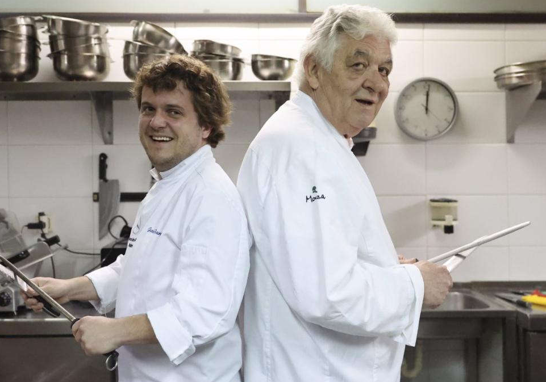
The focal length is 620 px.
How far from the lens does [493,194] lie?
2859 millimetres

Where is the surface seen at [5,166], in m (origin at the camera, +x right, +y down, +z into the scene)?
(-1.20, -0.11, 2.75)

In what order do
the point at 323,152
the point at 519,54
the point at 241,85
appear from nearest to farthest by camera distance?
the point at 323,152, the point at 241,85, the point at 519,54

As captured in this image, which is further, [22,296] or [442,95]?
[442,95]

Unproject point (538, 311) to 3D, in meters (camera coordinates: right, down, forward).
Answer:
(0.98, 0.45, 2.30)

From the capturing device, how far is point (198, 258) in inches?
48.7

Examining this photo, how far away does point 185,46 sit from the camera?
2.79 meters

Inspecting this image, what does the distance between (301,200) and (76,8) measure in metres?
1.99

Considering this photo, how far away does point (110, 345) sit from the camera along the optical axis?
1.21m

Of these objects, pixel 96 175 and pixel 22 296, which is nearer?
pixel 22 296

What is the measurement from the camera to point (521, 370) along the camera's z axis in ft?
7.56

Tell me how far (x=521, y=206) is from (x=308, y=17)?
1.29 metres

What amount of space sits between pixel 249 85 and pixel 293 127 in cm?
115

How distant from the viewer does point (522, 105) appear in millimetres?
2711

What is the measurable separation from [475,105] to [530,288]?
86cm

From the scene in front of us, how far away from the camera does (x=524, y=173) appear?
287 centimetres

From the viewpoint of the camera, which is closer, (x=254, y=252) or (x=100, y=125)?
(x=254, y=252)

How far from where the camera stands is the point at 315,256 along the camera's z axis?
1219 millimetres

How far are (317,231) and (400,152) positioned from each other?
5.61ft

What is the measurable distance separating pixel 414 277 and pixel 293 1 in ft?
6.11

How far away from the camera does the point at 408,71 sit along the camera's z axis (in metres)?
2.86

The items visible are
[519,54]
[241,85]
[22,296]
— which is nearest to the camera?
[22,296]

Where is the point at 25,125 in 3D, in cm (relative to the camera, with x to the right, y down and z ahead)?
(-111, -29, 276)
